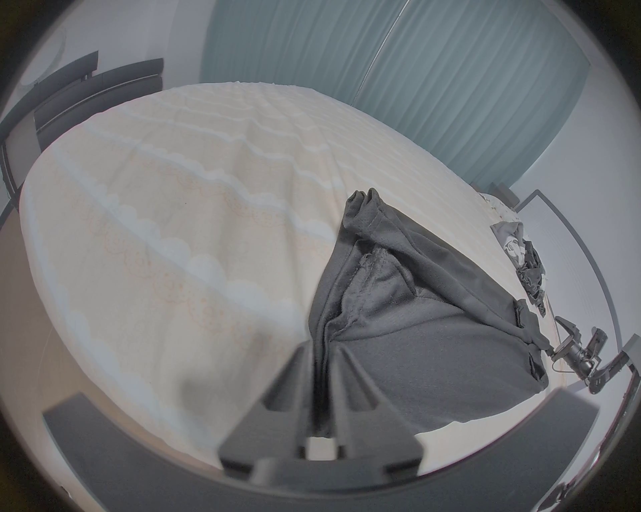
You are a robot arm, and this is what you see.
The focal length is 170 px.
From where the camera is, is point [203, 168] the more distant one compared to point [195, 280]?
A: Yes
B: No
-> A
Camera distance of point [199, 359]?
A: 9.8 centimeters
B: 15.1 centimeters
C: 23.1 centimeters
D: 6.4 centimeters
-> D
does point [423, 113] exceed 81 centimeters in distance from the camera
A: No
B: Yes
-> B
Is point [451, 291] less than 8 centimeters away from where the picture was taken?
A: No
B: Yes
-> A
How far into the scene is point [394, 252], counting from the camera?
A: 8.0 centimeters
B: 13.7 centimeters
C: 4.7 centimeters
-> B
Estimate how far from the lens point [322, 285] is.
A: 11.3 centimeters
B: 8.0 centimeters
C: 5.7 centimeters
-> A
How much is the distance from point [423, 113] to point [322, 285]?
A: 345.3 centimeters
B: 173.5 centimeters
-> B
